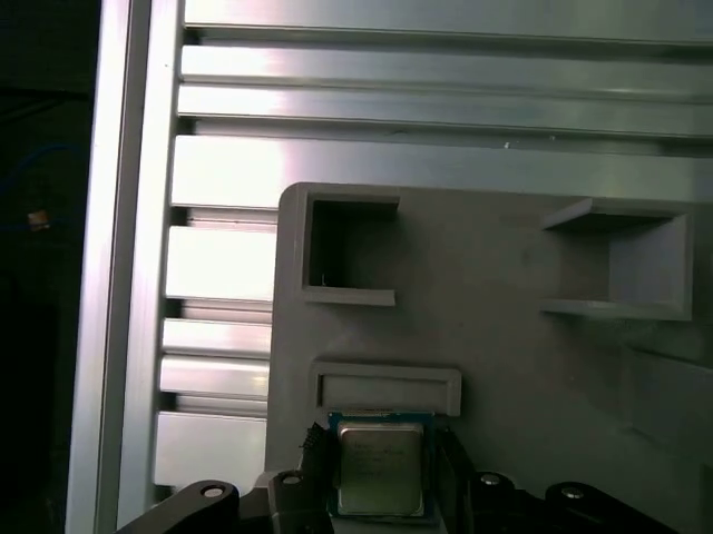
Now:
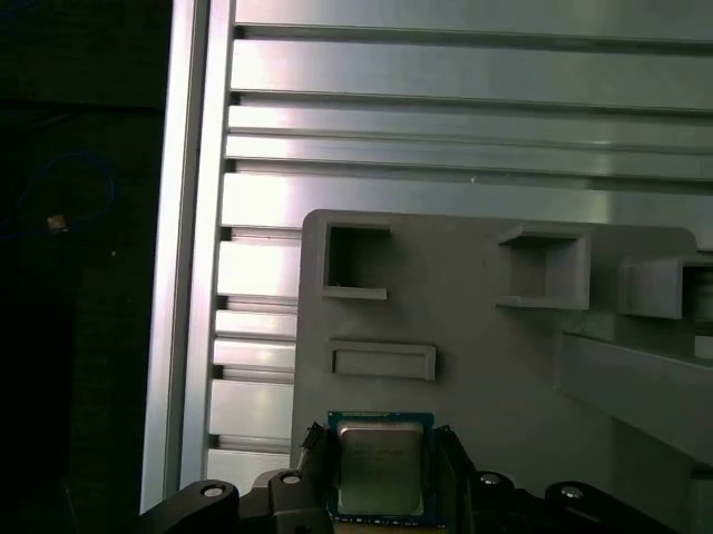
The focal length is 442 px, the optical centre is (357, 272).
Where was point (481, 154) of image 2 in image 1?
[519, 108]
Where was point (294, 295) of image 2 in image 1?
[268, 298]
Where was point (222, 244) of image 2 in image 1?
[172, 229]
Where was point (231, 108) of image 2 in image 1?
[184, 49]
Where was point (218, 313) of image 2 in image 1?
[167, 322]
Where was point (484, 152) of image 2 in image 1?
[522, 107]
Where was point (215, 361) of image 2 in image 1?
[163, 386]
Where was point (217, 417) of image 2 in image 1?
[165, 463]
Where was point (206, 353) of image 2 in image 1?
[151, 374]
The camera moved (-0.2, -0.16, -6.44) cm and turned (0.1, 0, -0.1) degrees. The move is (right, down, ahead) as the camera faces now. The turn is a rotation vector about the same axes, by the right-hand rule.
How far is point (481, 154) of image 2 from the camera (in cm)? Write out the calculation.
Same point in image 1: (519, 108)
Lens distortion: small
Corrected for the turn = (519, 108) rotated by (-0.1, 0, 0.1) degrees = (519, 109)
Shift in y = 109 − 154 = -45 px
Pixels from centre = 109 − 272 = -163 px
Depth = (focal length × move down − pixels from centre × move ahead) ÷ shift = (442 × (-0.16) − (-163) × (-6.44)) ÷ (-45) = (-70.72 − 1049.72) ÷ (-45) = -1120.44 ÷ (-45) = 24.9 cm
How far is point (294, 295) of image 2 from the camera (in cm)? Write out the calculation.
Same point in image 1: (268, 298)
Lens distortion: small
Corrected for the turn = (268, 298) rotated by (-0.1, 0, 0.1) degrees = (268, 299)
Shift in x = 268 − 294 = -26 px
Pixels from centre = 268 − 357 = -89 px
Depth = (focal length × move right − pixels from centre × move ahead) ÷ shift = (442 × (-0.2) − (-89) × (-6.44)) ÷ (-26) = (-88.4 − 573.16) ÷ (-26) = -661.56 ÷ (-26) = 25.4 cm
